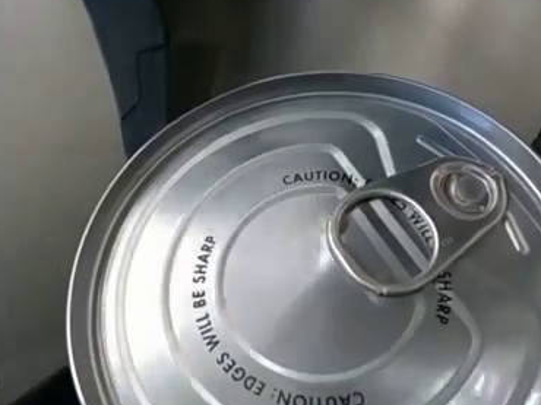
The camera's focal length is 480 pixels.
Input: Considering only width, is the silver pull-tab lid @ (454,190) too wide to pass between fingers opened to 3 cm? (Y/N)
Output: N
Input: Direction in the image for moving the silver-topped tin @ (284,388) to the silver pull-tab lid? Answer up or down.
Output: up
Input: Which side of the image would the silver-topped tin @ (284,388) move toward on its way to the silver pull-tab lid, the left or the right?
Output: right
